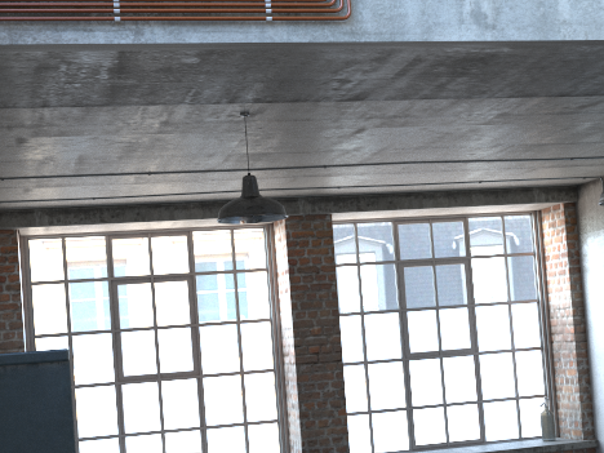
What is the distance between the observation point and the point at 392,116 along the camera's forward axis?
28.3ft

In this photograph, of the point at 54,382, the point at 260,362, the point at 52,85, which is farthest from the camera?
the point at 260,362

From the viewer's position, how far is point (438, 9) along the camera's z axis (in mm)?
4649

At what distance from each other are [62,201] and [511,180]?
4891 millimetres

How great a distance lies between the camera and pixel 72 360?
13070 mm

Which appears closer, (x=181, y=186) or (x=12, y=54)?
(x=12, y=54)

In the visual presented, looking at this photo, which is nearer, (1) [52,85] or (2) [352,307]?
(1) [52,85]

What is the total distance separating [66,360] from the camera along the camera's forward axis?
144 inches

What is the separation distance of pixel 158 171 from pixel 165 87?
5.33 metres

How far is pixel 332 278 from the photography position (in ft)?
42.8

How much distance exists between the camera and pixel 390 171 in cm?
1142

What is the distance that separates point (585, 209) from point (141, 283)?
17.4 feet

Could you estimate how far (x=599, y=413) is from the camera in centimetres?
1337

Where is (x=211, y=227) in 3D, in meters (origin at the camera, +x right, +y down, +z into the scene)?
(-1.07, 0.02, 13.53)

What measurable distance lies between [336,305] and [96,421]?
304cm

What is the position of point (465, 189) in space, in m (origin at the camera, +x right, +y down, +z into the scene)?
(1.90, -0.43, 13.30)

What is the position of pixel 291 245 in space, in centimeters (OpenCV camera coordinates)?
(-12, 22, 1297)

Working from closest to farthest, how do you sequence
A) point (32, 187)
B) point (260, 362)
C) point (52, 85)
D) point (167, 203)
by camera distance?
point (52, 85), point (32, 187), point (167, 203), point (260, 362)

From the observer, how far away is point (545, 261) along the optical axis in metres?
14.3

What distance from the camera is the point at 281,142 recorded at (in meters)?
9.40

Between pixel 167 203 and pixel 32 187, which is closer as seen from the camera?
pixel 32 187

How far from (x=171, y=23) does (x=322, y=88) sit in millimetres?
1114

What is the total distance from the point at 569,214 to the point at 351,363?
3.19 meters
